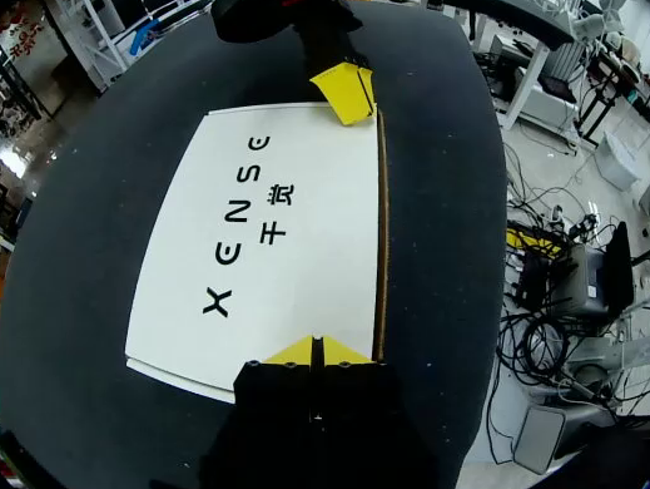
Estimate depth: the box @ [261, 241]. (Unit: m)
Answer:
The box @ [261, 241] sits about 0.137 m away.
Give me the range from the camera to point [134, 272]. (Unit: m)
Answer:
0.177 m, roughly.
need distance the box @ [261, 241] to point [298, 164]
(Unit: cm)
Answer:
Straight line: 5.1 cm.
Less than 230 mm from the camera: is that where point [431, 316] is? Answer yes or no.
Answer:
Yes
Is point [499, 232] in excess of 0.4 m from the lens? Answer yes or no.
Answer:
No
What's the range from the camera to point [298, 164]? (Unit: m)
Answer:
It's about 0.151 m away.
